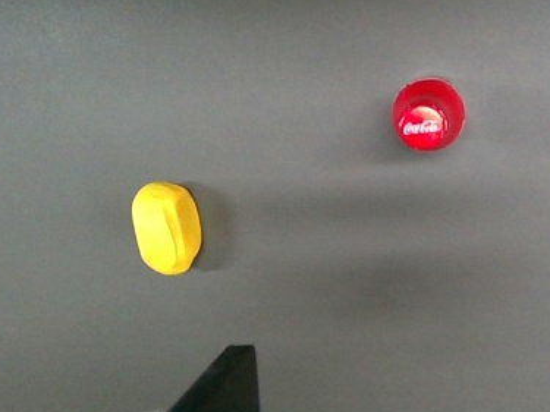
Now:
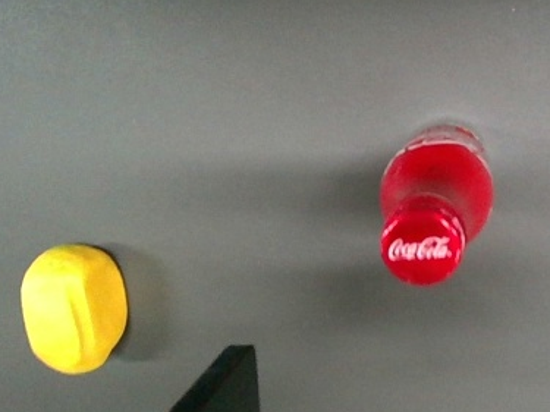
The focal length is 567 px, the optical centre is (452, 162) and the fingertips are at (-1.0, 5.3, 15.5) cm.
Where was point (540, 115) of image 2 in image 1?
[499, 68]
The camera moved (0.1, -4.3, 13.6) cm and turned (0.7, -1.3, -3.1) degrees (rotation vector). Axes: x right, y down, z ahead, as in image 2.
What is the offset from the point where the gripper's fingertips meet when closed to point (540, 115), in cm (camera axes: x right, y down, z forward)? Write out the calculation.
Same point in image 1: (499, 68)
Lens distortion: small
Corrected for the turn = (499, 68) rotated by (-0.7, 1.3, 3.1) degrees = (517, 78)
Disparity in y = 78 - 115 = -37 px
Pixels from centre = 78 - 162 = -84 px
Depth = (focal length * move down - pixels from centre * move ahead) / disparity = (567 * (-4.3) - (-84) * 13.6) / (-37) = (-2438.1 - (-1142.4)) / (-37) = -1295.7 / (-37) = 35.0 cm
Right of the camera = (x - centre x) * depth / focal length = (540 - 452) * 35.0 / 567 = 5.4 cm
Down from the camera = (y - centre y) * depth / focal length = (115 - 162) * 35.0 / 567 = -2.9 cm
Offset = (right, down, depth) - fingertips = (5.4, -2.9, 35.0) - (-1.0, 5.3, 15.5) = (6.4, -8.2, 19.5) cm
Between the fingers? no
